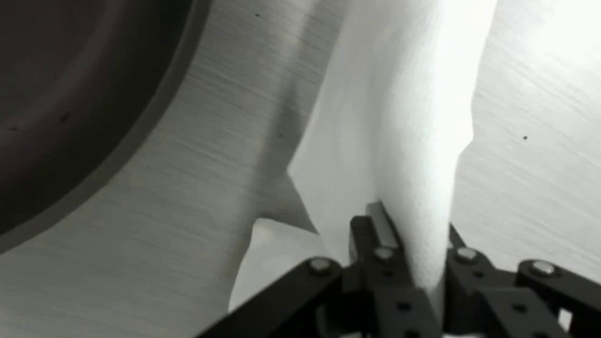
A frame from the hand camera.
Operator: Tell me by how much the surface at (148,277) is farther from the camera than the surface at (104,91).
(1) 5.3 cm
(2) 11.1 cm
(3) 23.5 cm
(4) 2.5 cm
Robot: (1) 5.3 cm
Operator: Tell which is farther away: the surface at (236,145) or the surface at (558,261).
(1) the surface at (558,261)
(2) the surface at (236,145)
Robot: (1) the surface at (558,261)
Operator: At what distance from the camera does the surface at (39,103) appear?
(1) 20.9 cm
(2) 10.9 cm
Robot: (1) 20.9 cm
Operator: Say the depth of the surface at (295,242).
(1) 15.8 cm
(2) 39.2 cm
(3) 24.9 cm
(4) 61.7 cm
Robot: (3) 24.9 cm
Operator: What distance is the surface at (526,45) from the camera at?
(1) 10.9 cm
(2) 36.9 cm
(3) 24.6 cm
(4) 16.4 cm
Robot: (3) 24.6 cm
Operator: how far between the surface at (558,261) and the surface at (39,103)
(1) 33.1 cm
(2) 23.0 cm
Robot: (1) 33.1 cm
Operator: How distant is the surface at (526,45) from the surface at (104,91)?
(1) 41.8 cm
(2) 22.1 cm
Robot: (2) 22.1 cm
